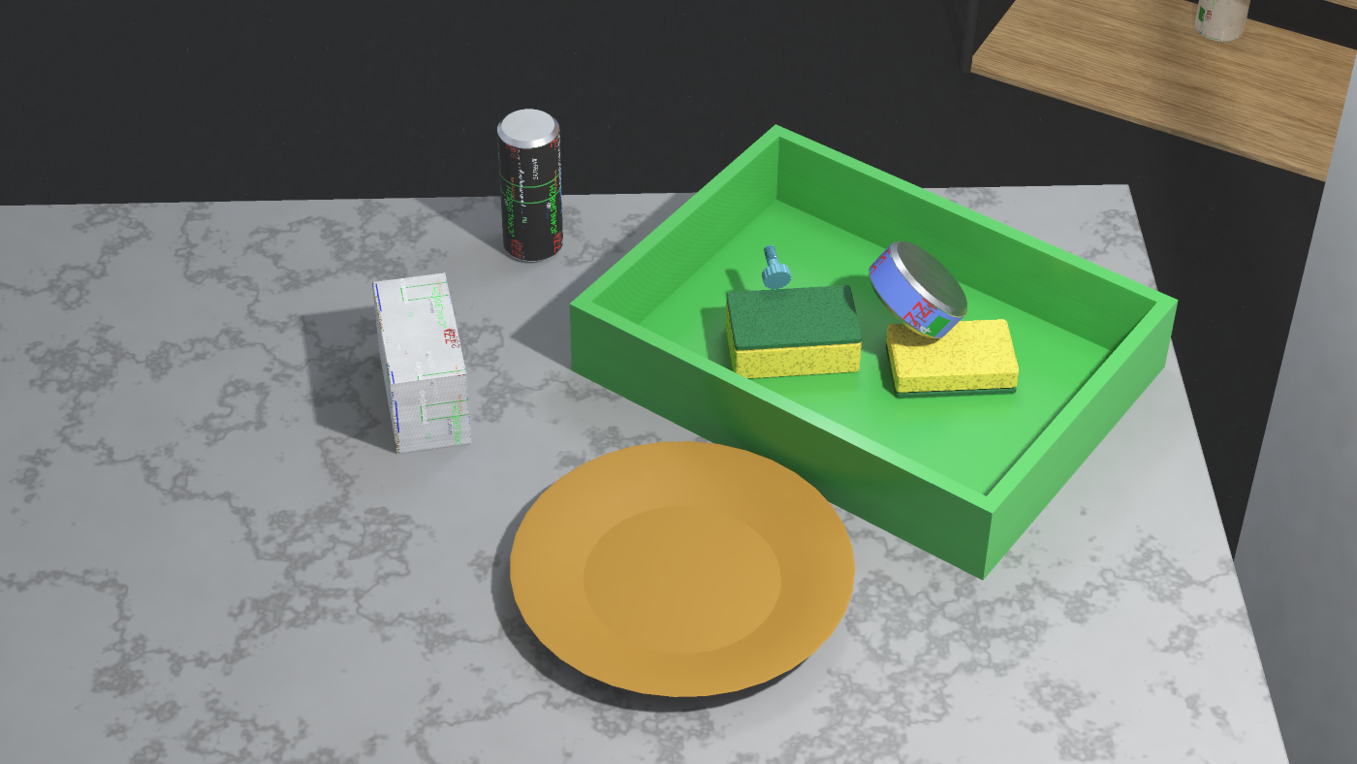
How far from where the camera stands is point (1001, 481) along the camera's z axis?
1.84 meters

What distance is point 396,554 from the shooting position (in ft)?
6.19

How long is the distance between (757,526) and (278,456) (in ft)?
1.29

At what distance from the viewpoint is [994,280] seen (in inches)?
82.40

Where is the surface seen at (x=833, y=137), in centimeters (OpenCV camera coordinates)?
(21.9, -34.7, 344.7)

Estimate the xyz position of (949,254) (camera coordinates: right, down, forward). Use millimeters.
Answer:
(235, -111, 2108)

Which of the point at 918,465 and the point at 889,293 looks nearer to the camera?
the point at 918,465

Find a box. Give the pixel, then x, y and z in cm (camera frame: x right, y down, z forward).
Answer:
[422,363], at (-20.4, -1.5, 192.9)

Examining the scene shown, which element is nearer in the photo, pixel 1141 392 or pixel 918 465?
pixel 918 465

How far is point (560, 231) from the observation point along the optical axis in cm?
213.5

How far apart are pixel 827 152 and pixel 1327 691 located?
2.298ft

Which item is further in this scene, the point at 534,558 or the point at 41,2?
the point at 41,2

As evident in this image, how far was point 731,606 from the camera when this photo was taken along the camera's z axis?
1843 millimetres

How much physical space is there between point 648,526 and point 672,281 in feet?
0.92

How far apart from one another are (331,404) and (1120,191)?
29.41 inches

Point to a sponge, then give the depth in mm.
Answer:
(793, 332), 2013 mm

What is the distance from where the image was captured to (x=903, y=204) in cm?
210.7

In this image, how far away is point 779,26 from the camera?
3.64 metres

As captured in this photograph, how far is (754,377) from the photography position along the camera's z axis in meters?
2.03
